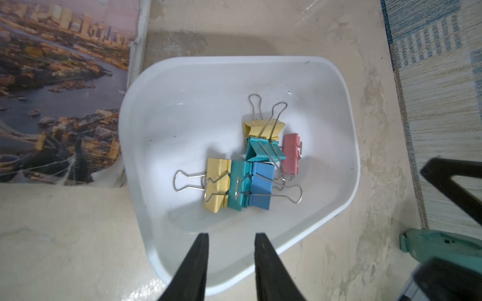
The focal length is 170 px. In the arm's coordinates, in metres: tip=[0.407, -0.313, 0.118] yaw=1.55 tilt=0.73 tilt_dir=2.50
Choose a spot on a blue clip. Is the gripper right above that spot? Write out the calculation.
Blue clip: pixel (263, 151)
Going straight down, the gripper lands at: (191, 206)
Gap right in the picture ≈ 0.078 m
Gap up in the picture ≈ 0.056 m
Picture right, in the arm's axes = (cos(yaw), sin(yaw)) = (cos(1.55), sin(1.55)) = (0.021, 1.000)
Picture up, in the arm's axes = (-sin(yaw), cos(yaw)) = (-1.000, 0.021)
Move = gap right · picture right + gap up · picture up = 0.078 · (0.021, 1.000) + 0.056 · (-1.000, 0.021) = (-0.054, 0.079) m
New position = tip + move = (0.407, -0.313) + (-0.054, 0.079) = (0.353, -0.234) m
Distance to move = √((-0.054)² + 0.079²) = 0.096 m
Lined up (within 0.02 m)? 0.096 ≥ 0.02, so no
